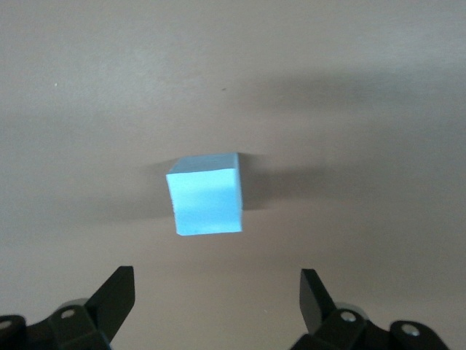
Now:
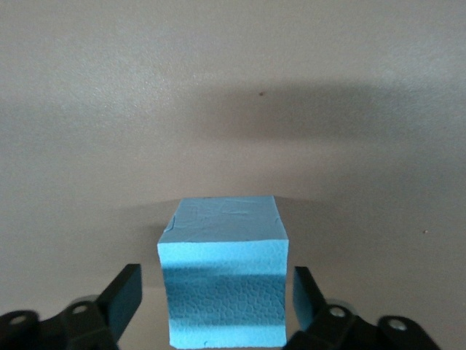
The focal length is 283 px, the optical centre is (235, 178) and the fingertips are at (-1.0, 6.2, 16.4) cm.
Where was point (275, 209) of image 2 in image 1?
[235, 158]
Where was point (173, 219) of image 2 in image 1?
[175, 166]
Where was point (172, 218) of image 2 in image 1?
[174, 165]
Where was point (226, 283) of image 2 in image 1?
[204, 195]
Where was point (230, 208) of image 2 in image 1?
[208, 159]
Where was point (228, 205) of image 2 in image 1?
[207, 158]
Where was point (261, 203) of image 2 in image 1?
[228, 155]
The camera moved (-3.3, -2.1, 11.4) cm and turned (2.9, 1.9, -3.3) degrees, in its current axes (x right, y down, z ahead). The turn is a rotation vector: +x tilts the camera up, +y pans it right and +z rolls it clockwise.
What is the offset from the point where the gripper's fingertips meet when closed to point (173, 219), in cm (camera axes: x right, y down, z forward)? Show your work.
In image 1: (175, 166)
Lens distortion: small
Corrected for the turn = (175, 166) rotated by (-2.9, -1.9, 3.3) degrees = (166, 177)
Shift in y = 177 - 219 = -42 px
Pixels from centre = 177 - 178 = -1 px
Depth = (focal length * move down - pixels from centre * move ahead) / shift = (283 * (-2.1) - (-1) * 11.4) / (-42) = (-594.3 - (-11.4)) / (-42) = -582.9 / (-42) = 13.9 cm
Right of the camera = (x - centre x) * depth / focal length = (173 - 235) * 13.9 / 283 = -3.0 cm
Down from the camera = (y - centre y) * depth / focal length = (219 - 178) * 13.9 / 283 = 2.0 cm
From the fingertips = (right, down, depth) - fingertips = (-3.0, 2.0, 13.9) - (-1.0, 6.2, 16.4) = (-2.0, -4.2, -2.5) cm
Between the fingers? no
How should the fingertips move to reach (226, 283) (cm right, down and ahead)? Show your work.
In image 1: (204, 195)
Lens distortion: small
Corrected for the turn = (204, 195) rotated by (-2.9, -1.9, 3.3) degrees = (193, 207)
Shift in y = 207 - 283 = -76 px
Pixels from centre = 207 - 178 = 29 px
Depth = (focal length * move down - pixels from centre * move ahead) / shift = (283 * (-2.1) - 29 * 11.4) / (-76) = (-594.3 - 330.6) / (-76) = -924.9 / (-76) = 12.2 cm
Right of the camera = (x - centre x) * depth / focal length = (226 - 235) * 12.2 / 283 = -0.4 cm
Down from the camera = (y - centre y) * depth / focal length = (283 - 178) * 12.2 / 283 = 4.5 cm
From the fingertips = (right, down, depth) - fingertips = (-0.4, 4.5, 12.2) - (-1.0, 6.2, 16.4) = (0.6, -1.7, -4.2) cm
Between the fingers? no
